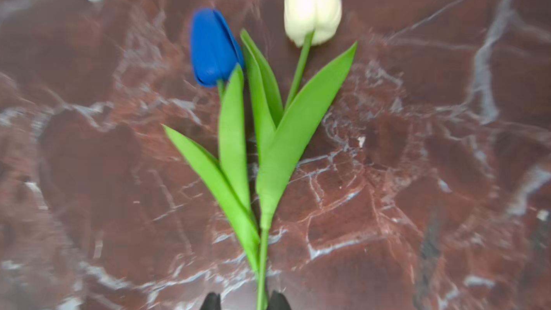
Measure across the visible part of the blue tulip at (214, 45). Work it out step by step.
True size: about 3.0 cm
Opposite edges: (190, 51), (236, 41)
Size in the image = sqrt((236 - 190)^2 + (51 - 41)^2) = 47 px
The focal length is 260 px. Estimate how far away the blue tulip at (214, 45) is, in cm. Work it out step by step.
Depth = focal length * true size / size in the image = 260 * 3.0 / 47 = 16.6 cm
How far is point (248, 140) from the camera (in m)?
0.184
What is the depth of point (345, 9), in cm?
17.3
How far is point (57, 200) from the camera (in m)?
0.218
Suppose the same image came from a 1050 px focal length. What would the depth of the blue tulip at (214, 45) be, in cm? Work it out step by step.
Depth = focal length * true size / size in the image = 1050 * 3.0 / 47 = 67.0 cm
